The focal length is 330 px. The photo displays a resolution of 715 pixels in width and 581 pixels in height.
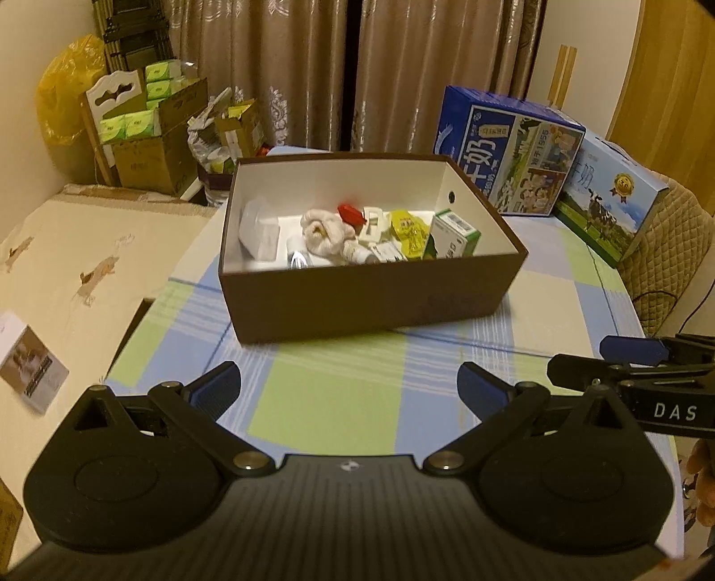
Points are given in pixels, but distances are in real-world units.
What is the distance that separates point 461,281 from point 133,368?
40.2 centimetres

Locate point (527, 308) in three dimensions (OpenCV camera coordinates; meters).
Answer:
(0.270, 0.038, 0.453)

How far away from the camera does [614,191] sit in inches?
19.08

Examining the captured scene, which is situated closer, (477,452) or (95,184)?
(477,452)

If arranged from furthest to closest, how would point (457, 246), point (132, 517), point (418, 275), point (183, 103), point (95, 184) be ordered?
point (95, 184) → point (183, 103) → point (457, 246) → point (418, 275) → point (132, 517)

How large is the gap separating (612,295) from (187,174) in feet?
4.624

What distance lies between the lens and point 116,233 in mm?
921

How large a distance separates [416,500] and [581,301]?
22.49 inches

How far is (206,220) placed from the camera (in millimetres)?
982

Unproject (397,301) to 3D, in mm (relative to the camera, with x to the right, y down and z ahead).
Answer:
(54, 20, 366)

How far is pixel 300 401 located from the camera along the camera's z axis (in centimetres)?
33.6

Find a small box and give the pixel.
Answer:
(31,363)

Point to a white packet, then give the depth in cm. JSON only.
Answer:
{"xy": [259, 232], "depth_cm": 51.6}

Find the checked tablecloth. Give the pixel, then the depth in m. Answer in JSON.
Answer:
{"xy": [331, 402], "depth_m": 0.339}

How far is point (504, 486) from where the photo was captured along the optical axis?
0.159 feet

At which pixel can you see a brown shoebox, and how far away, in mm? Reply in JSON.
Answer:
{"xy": [371, 309], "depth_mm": 369}

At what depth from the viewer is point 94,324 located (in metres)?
0.668

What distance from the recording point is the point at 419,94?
4.387 ft

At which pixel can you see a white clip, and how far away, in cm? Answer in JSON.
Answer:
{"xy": [373, 223], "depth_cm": 51.6}

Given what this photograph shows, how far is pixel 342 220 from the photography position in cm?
52.0

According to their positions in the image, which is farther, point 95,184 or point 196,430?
point 95,184

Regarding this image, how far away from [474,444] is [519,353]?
39.1 cm

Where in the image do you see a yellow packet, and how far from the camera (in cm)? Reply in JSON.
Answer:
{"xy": [408, 229], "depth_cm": 52.3}
